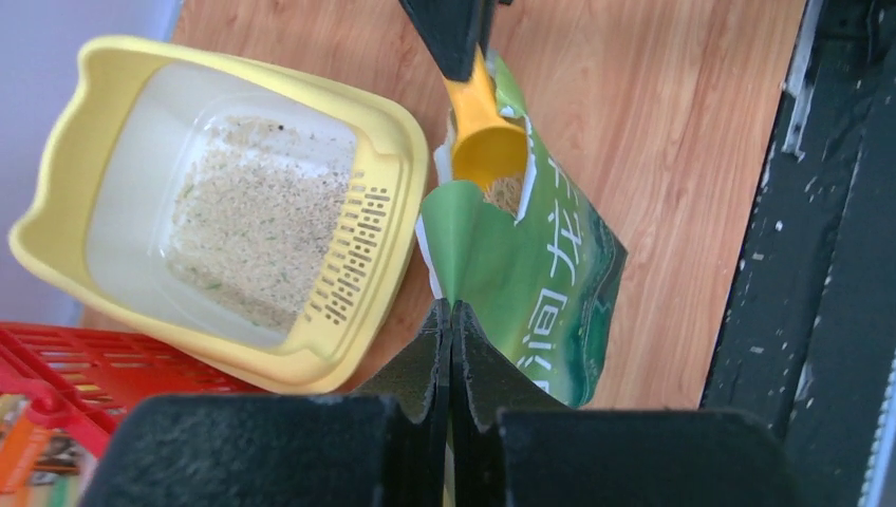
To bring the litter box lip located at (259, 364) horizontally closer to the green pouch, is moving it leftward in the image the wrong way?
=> yes
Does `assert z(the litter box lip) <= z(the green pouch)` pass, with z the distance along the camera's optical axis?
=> no
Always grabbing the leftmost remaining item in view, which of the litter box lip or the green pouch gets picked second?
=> the green pouch
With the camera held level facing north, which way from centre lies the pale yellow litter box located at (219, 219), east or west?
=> west
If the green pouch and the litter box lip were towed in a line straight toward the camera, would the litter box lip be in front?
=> no
